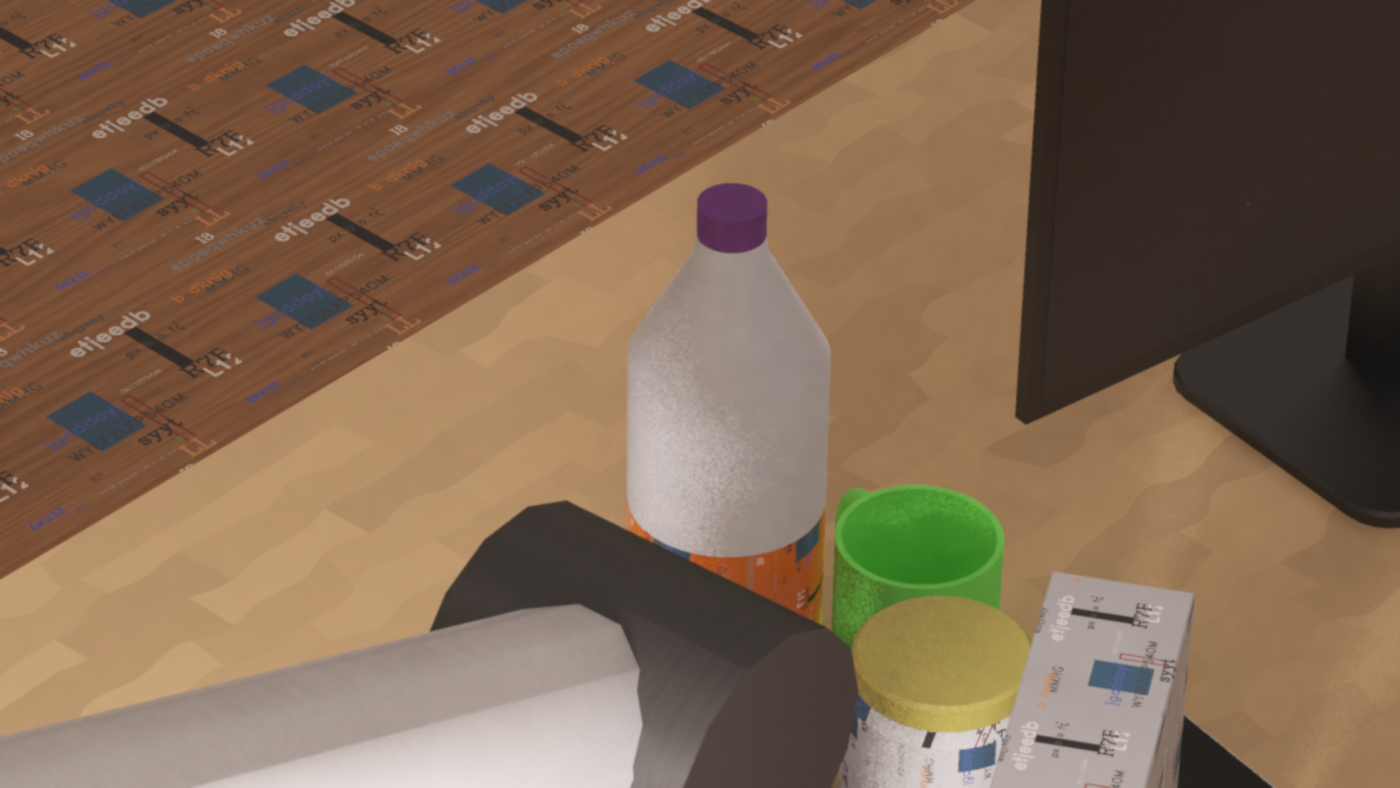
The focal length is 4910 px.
spatial distance the point at (x=705, y=575) to the jar at (x=933, y=694) (meters):
0.44
nearer item, the point at (x=258, y=168) vs the point at (x=1073, y=358):
point at (x=1073, y=358)
the jar at (x=933, y=694) camera distance (meters):
2.11
depth at the point at (x=705, y=575) (meters):
1.69
the point at (x=791, y=543) range from camera (meters):
2.14
the point at (x=686, y=536) distance from viewpoint (meters):
2.13
the point at (x=1280, y=370) z-depth (meters):
2.50
